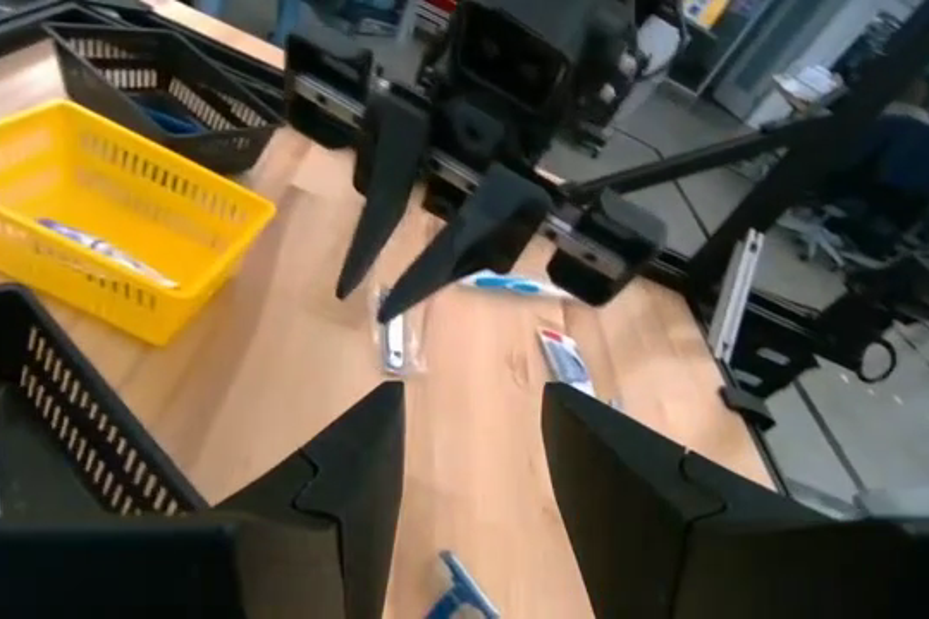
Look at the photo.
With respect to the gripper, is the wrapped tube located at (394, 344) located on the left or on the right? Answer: Easy: left.
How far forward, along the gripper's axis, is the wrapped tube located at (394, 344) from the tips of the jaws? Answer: 0.270 m forward.
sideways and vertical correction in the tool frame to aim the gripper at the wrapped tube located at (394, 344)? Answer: It's 0.033 m left and 0.100 m down.
